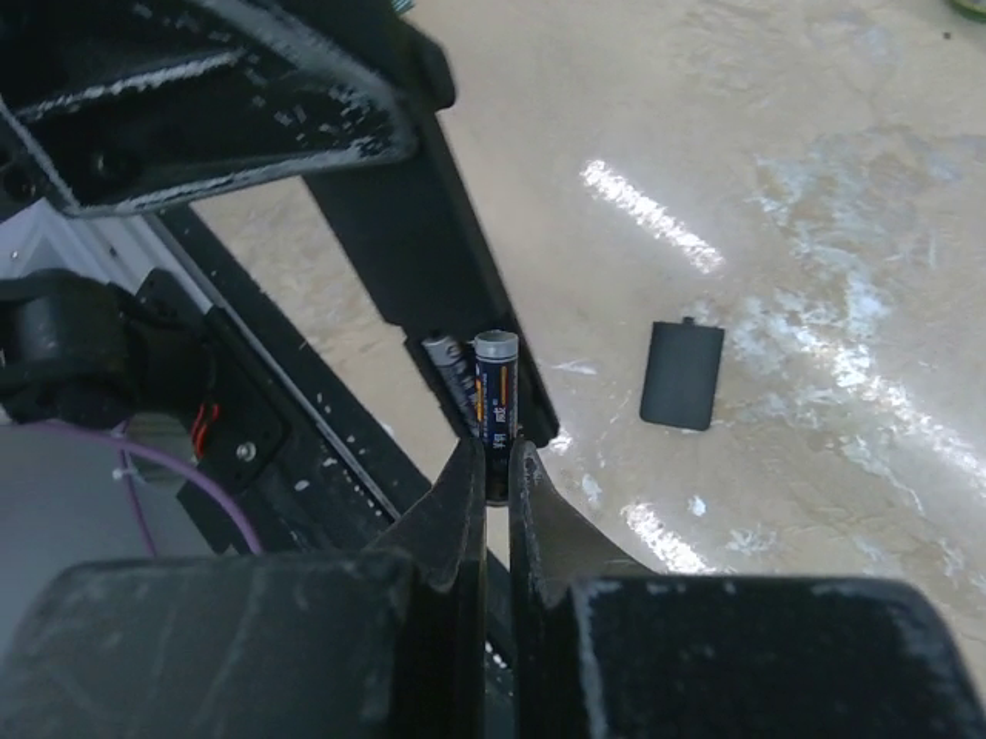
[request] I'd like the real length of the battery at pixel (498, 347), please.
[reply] Around 3.8 cm
